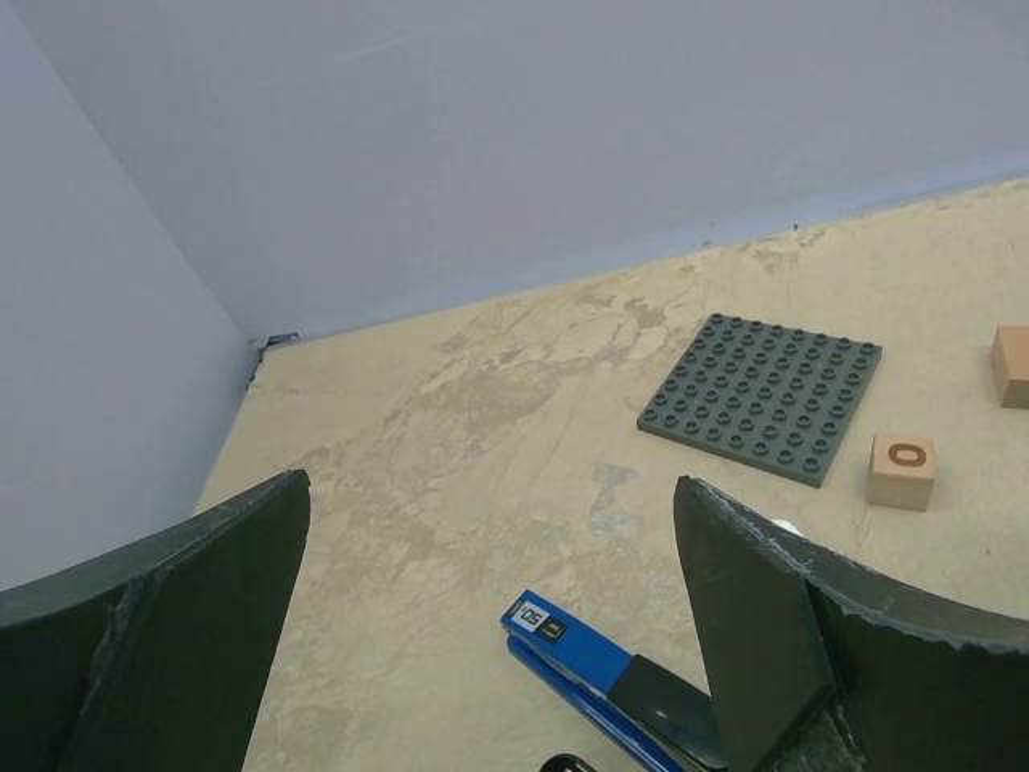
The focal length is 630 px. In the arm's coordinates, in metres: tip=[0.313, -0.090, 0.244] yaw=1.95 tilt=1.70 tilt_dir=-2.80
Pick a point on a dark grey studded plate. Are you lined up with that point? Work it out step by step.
Dark grey studded plate: at (762, 394)
Going straight down, the gripper lands: below the picture
Gap right in the picture ≈ 0.122 m
Gap up in the picture ≈ 0.229 m
Picture right, in the arm's axes = (cos(yaw), sin(yaw)) = (cos(1.95), sin(1.95)) = (-0.370, 0.929)
Picture up, in the arm's axes = (-sin(yaw), cos(yaw)) = (-0.929, -0.370)
Move = gap right * picture right + gap up * picture up = 0.122 * (-0.370, 0.929) + 0.229 * (-0.929, -0.370) = (-0.258, 0.029) m
New position = tip + move = (0.313, -0.090) + (-0.258, 0.029) = (0.055, -0.061) m
Length of the move = sqrt((-0.258)^2 + 0.029^2) = 0.260 m
Lined up (within 0.02 m)? 0.260 >= 0.02, so no
